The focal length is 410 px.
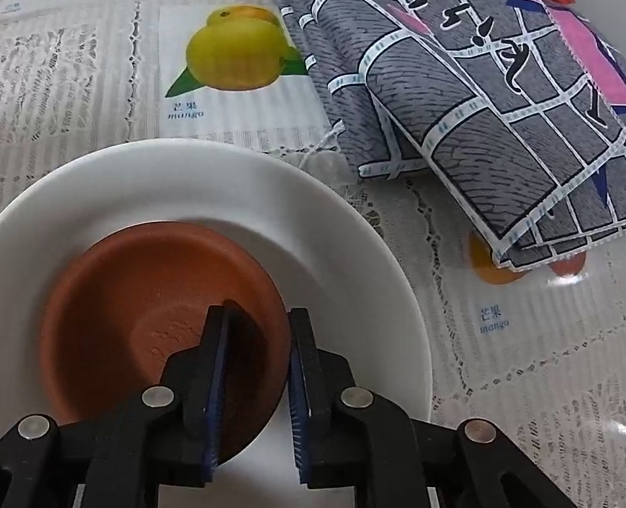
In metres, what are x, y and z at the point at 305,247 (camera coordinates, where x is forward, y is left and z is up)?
(0.110, 0.002, 0.002)

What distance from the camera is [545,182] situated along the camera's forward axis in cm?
11.7

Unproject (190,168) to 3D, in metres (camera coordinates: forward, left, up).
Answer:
(0.101, 0.032, 0.022)

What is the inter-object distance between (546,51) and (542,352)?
0.17 metres

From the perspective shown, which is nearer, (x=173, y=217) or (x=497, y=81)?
(x=173, y=217)

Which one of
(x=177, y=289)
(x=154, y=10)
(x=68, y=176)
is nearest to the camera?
(x=68, y=176)

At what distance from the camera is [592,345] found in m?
0.17

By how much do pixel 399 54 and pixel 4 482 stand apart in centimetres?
17.0

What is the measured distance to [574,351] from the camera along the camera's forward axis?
0.17 m

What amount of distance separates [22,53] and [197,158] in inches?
6.85

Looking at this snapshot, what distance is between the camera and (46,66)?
0.17 metres

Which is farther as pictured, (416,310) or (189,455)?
(416,310)

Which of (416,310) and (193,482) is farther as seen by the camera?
(416,310)

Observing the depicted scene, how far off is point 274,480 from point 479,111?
14.2 centimetres

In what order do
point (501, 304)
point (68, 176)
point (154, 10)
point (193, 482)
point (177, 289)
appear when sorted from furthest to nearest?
point (154, 10)
point (501, 304)
point (177, 289)
point (68, 176)
point (193, 482)

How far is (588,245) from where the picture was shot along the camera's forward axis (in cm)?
17.8

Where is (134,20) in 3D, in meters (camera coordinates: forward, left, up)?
(0.188, 0.100, 0.134)

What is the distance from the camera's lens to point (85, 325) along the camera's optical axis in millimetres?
98

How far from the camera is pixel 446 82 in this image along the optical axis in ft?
0.43

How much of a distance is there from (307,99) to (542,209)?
0.12 m

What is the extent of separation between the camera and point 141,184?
10.0cm

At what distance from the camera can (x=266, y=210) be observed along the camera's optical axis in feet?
0.35

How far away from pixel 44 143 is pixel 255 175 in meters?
0.12
